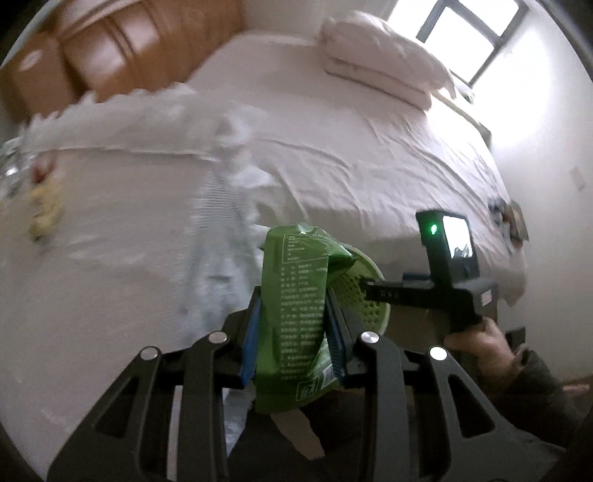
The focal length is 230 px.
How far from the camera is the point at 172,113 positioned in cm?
18.9

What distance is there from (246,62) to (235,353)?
115.7 cm

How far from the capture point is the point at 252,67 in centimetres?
79.6

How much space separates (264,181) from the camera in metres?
0.29

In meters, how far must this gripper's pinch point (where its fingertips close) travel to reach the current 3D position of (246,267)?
0.22

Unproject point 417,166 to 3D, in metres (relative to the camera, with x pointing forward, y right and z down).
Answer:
(0.758, 0.486, -0.291)

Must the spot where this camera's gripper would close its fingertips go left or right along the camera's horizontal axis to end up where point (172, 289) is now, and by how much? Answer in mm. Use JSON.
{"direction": "left", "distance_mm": 86}

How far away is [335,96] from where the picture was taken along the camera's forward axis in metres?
0.82

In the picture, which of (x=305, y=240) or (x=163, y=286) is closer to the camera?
(x=305, y=240)

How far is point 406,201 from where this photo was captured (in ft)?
2.17

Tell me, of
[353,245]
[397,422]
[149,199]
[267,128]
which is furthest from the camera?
[267,128]

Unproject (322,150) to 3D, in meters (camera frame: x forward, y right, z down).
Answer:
(0.663, 0.093, -0.279)

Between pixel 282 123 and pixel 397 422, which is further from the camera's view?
pixel 282 123

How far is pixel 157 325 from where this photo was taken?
5.23 inches

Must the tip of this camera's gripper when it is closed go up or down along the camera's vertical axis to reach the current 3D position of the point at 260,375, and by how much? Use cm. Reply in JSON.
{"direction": "down", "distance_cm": 2.9}

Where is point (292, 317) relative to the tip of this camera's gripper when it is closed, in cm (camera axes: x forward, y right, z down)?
(-2.9, 0.0, 0.1)

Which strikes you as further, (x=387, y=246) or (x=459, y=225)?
(x=387, y=246)

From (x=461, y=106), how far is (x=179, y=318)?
7.079 feet

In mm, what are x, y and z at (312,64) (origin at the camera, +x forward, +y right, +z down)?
(914, 100, -911)

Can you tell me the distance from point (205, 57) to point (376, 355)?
122.4 centimetres

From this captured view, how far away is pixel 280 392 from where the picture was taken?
94 mm

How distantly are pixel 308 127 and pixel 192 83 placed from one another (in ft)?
1.68

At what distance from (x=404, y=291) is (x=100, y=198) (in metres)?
0.31

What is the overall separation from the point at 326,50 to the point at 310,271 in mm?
1216

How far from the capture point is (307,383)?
9.6cm

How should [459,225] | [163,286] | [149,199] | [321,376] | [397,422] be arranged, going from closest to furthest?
[397,422] < [321,376] < [163,286] < [149,199] < [459,225]

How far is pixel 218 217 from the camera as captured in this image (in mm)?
202
